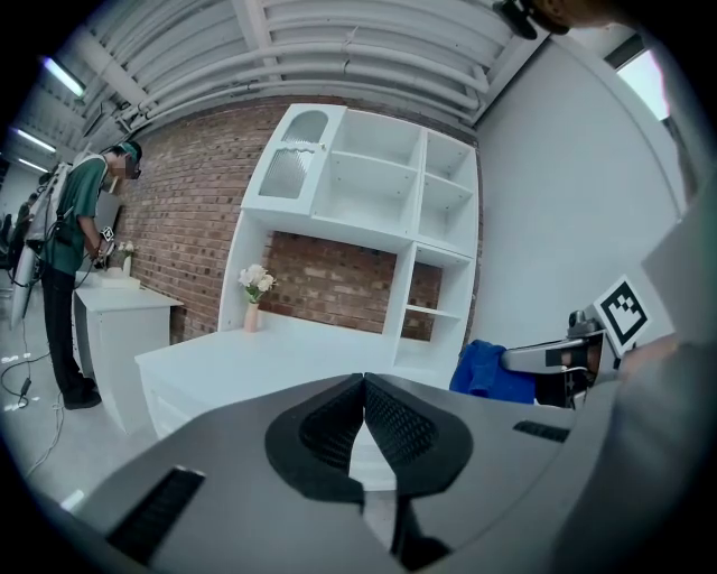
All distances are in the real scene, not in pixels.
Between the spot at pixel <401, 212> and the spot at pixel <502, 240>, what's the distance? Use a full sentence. The spot at pixel <502, 240> lies at a distance from the spot at pixel <401, 212> of about 646 millimeters.
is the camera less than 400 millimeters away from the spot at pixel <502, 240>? no
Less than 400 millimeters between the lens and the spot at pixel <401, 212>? no
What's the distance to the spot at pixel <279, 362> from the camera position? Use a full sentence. The distance between the lens and the spot at pixel <279, 362> is 484 millimeters.
